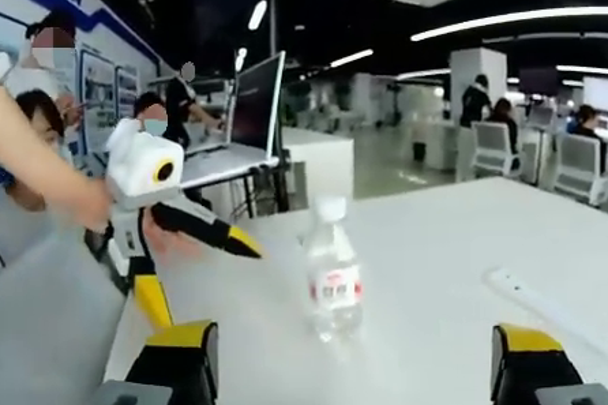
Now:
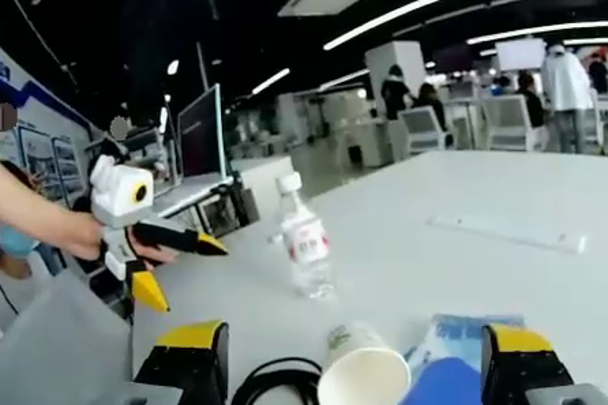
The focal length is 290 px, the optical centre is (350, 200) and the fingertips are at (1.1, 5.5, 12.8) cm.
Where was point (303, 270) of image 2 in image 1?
[323, 312]
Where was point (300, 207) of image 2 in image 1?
[338, 238]
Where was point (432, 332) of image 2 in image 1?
out of view
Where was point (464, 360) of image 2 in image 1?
out of view
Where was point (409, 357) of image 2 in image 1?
out of view
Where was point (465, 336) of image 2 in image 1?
out of view
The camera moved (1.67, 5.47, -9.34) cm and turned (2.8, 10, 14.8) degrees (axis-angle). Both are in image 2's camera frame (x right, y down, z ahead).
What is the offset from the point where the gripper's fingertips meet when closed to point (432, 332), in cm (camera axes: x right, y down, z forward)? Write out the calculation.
Same point in image 1: out of view, so can't triangulate
Depth by eye ≈ 27.0 cm
Right of the camera ≈ 8.5 cm
Down from the camera ≈ 13.6 cm
From the fingertips = (right, down, depth) - fingertips = (8.5, 13.6, 27.0) - (1.1, 5.5, 12.8) = (7.4, 8.1, 14.2) cm
Would the fingertips close on that exact spot? no
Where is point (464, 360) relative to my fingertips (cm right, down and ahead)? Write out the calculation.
Same point in image 1: out of view, so can't triangulate
Depth by eye ≈ 22.4 cm
Right of the camera ≈ 10.5 cm
Down from the camera ≈ 14.9 cm
From the fingertips = (right, down, depth) - fingertips = (10.5, 14.9, 22.4) - (1.1, 5.5, 12.8) = (9.4, 9.4, 9.6) cm
Would the fingertips close on that exact spot? no
